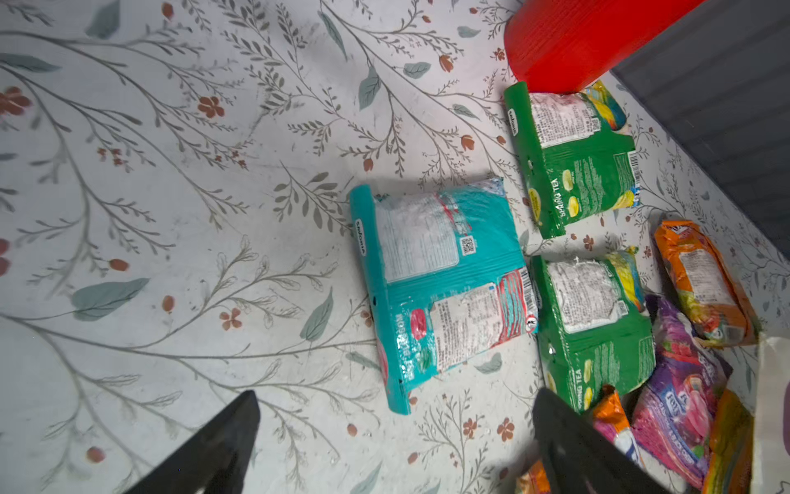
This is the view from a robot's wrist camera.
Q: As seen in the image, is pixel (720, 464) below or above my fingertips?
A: below
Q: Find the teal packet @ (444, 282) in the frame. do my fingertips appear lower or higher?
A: lower
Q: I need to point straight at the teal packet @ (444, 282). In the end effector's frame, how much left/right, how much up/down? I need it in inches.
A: right 1.5 inches, down 0.8 inches
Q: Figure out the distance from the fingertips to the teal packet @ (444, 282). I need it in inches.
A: 4.4 inches
